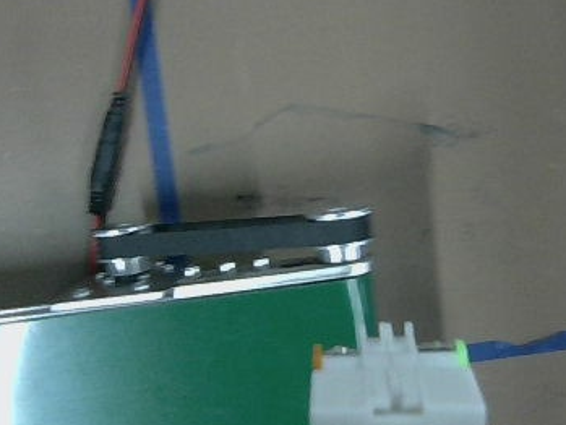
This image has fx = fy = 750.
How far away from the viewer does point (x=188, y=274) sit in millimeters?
326 mm

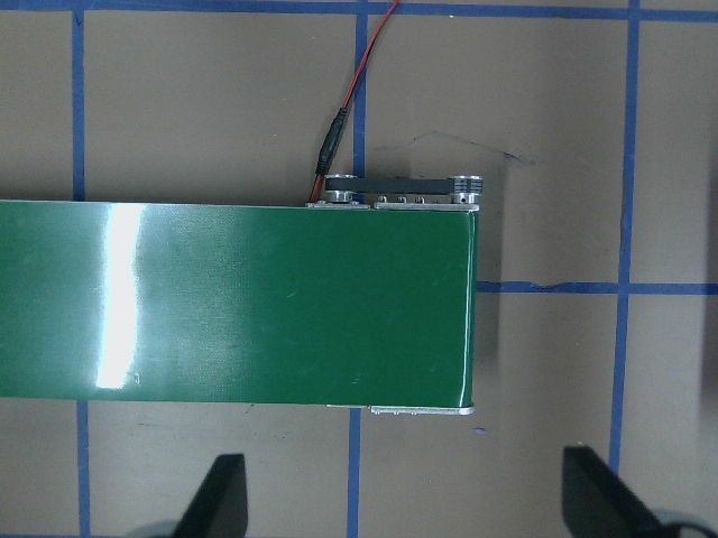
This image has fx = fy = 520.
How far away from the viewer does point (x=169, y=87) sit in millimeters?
443 mm

